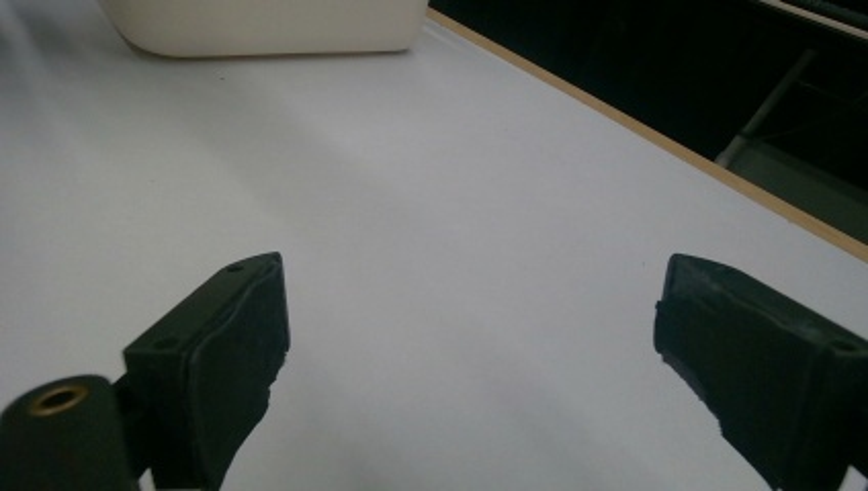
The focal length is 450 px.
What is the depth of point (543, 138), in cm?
34.9
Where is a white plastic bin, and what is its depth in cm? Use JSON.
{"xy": [177, 27], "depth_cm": 28.2}
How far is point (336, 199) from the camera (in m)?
0.23
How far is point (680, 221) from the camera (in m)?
0.30
